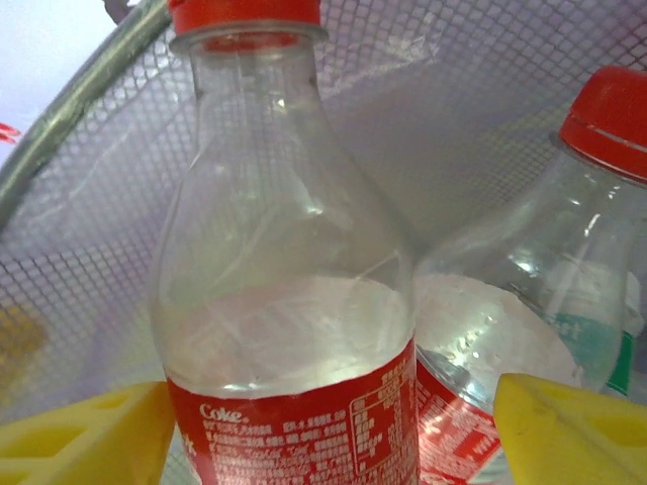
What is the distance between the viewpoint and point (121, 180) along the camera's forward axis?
0.117 meters

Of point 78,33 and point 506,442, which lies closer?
point 506,442

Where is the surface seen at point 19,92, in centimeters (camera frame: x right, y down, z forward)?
(-29.6, -14.6, 37.6)

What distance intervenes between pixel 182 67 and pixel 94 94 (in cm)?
2.4

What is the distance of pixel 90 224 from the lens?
12.0 cm

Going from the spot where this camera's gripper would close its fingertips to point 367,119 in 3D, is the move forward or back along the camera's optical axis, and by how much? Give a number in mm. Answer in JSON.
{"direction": "forward", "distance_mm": 35}

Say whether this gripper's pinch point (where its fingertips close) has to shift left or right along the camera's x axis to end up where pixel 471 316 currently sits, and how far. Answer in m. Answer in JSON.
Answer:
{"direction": "right", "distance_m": 0.039}

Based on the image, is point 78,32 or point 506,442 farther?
point 78,32

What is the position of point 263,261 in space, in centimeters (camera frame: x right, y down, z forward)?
(-1.2, 0.4, 7.7)

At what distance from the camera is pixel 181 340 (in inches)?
3.07

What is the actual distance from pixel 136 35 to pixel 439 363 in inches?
4.63

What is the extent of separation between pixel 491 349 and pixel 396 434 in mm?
40

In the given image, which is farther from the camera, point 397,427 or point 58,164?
point 58,164

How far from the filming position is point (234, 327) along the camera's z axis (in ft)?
0.245

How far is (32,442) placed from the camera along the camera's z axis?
7.0 centimetres

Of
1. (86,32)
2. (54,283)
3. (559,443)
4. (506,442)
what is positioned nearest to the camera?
(559,443)

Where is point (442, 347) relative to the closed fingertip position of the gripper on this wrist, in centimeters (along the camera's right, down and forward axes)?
(3.1, -0.7, 1.9)

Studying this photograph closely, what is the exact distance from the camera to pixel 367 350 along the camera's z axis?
78 millimetres

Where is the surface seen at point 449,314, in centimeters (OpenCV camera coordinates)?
(3.6, 2.1, 11.4)

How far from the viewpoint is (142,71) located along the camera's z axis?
10.1cm

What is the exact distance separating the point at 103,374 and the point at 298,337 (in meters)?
0.098

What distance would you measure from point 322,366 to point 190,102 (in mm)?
81

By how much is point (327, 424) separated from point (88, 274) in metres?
0.095

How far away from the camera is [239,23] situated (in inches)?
2.92

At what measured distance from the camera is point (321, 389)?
0.073 meters

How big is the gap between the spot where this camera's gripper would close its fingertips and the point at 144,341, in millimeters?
84

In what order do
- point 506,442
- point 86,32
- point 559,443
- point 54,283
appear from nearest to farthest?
point 559,443
point 506,442
point 54,283
point 86,32
